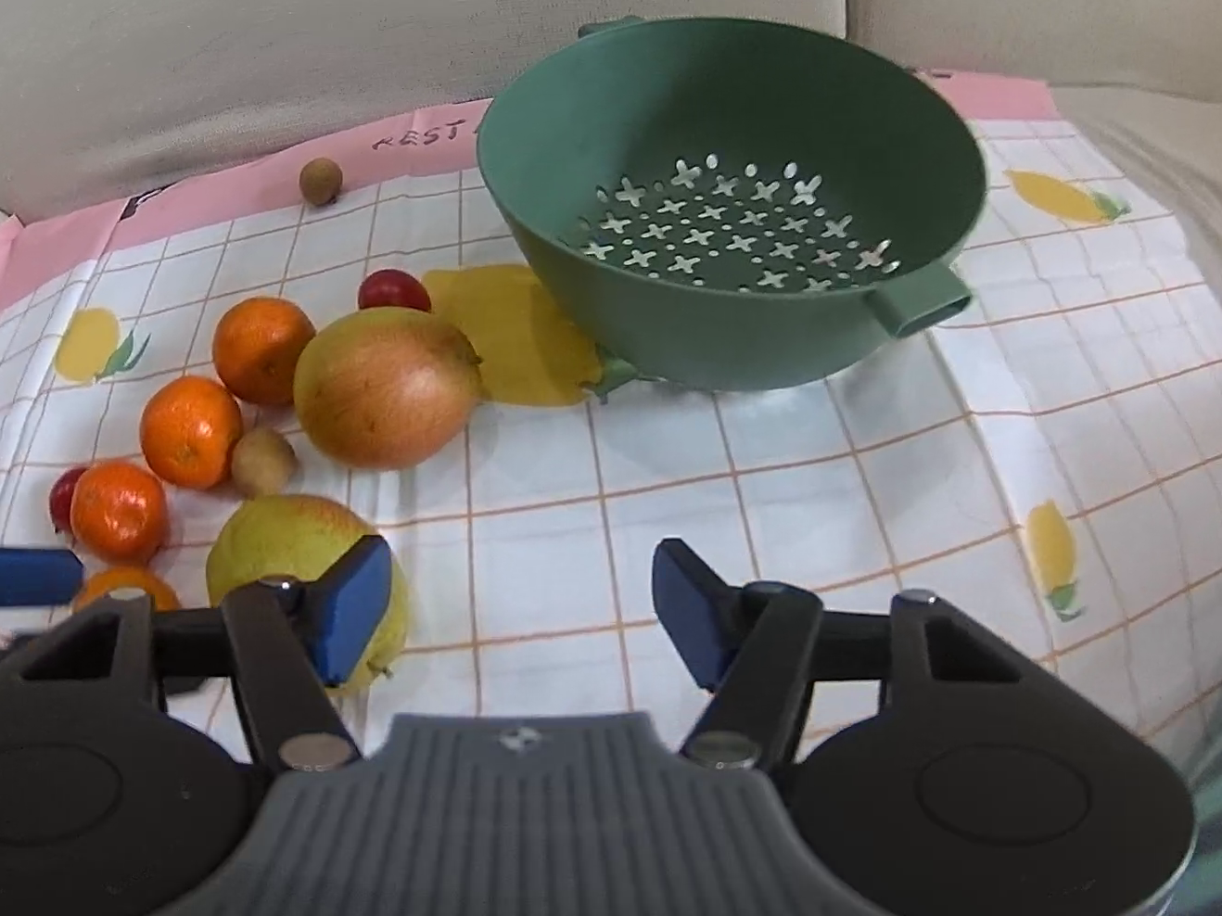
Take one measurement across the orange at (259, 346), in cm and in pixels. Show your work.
Real size ≈ 4.5 cm
Edges: (242, 399), (276, 298)
Apparent size = √((276 − 242)² + (399 − 298)²) = 107 px
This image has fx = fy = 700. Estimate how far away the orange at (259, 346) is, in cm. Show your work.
Depth = focal length × real size ÷ apparent size = 700 × 4.5 ÷ 107 = 29.4 cm
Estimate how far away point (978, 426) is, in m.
0.225
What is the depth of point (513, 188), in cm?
26.8
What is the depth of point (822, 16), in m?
0.423
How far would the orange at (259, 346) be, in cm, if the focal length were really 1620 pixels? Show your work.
Depth = focal length × real size ÷ apparent size = 1620 × 4.5 ÷ 107 = 68.1 cm
